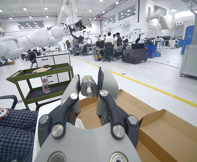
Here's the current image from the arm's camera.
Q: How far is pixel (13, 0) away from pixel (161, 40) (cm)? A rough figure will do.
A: It comes to 750 cm.
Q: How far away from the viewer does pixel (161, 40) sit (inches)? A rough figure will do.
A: About 152 in from the camera.
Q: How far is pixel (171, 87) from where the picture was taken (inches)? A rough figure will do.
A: Somewhere near 66 in.
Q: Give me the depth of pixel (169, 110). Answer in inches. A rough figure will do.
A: About 47 in.
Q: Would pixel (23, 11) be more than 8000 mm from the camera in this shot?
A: No
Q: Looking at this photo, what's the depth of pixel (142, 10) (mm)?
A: 3813 mm from the camera.
